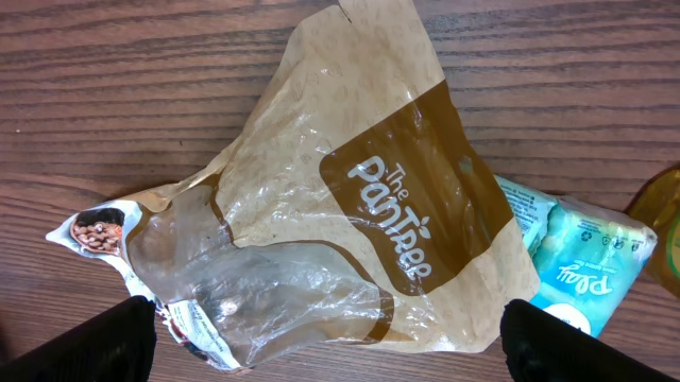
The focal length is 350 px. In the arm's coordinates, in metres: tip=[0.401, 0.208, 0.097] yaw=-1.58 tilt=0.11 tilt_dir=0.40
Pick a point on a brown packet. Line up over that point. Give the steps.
Brown packet: pixel (336, 238)
Where the gripper would land: (342, 239)
Error right in the picture ~ -0.002 m
Error up in the picture ~ -0.001 m
Picture right, in the arm's axes = (cos(yaw), sin(yaw)) = (cos(-1.58), sin(-1.58)) = (-0.009, -1.000)
Picture up, in the arm's axes = (-sin(yaw), cos(yaw)) = (1.000, -0.009)
Move = error right * picture right + error up * picture up = -0.002 * (-0.009, -1.000) + (-0.001) * (1.000, -0.009) = (-0.001, 0.002) m
Goal = tip + move = (0.401, 0.208) + (-0.001, 0.002) = (0.400, 0.210) m
Distance to move = sqrt((-0.001)**2 + 0.002**2) = 0.002 m
Already lined up (within 0.02 m)? 0.002 < 0.02, so yes
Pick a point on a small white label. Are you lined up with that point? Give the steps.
Small white label: pixel (192, 323)
Where the gripper would land: (342, 239)
Error right in the picture ~ -0.081 m
Error up in the picture ~ -0.067 m
Picture right, in the arm's axes = (cos(yaw), sin(yaw)) = (cos(-1.58), sin(-1.58)) = (-0.009, -1.000)
Picture up, in the arm's axes = (-sin(yaw), cos(yaw)) = (1.000, -0.009)
Move = error right * picture right + error up * picture up = -0.081 * (-0.009, -1.000) + (-0.067) * (1.000, -0.009) = (-0.066, 0.082) m
Goal = tip + move = (0.401, 0.208) + (-0.066, 0.082) = (0.335, 0.290) m
Distance to move = sqrt((-0.066)**2 + 0.082**2) = 0.105 m
Lined up (within 0.02 m)? 0.105 >= 0.02, so no
